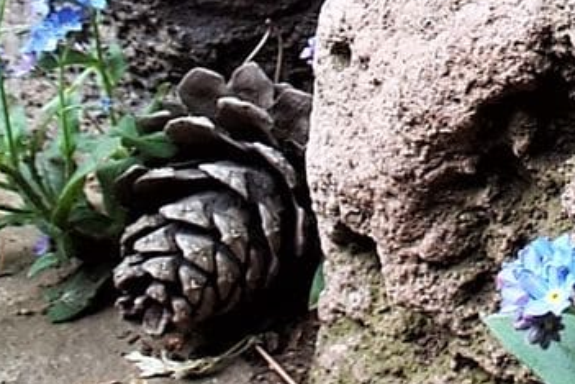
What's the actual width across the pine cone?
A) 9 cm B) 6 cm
B
